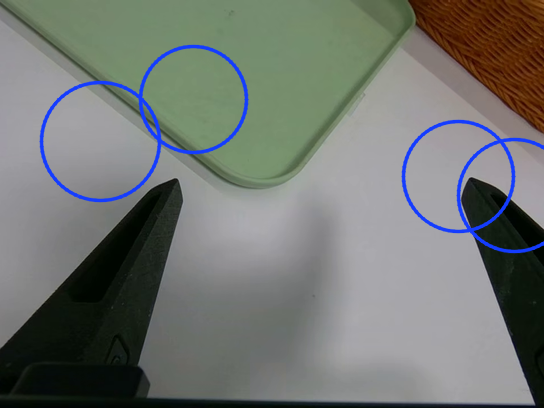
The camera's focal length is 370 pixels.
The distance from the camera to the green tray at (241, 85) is 9.4 inches.
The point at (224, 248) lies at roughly 7.5 inches from the camera.
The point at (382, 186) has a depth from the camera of 9.6 inches.
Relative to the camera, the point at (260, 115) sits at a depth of 9.2 inches.
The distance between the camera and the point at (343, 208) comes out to 8.9 inches.
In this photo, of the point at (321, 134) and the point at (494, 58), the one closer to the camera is the point at (321, 134).
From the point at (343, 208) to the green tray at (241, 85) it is 4.0 inches.
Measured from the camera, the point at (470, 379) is 8.1 inches away.
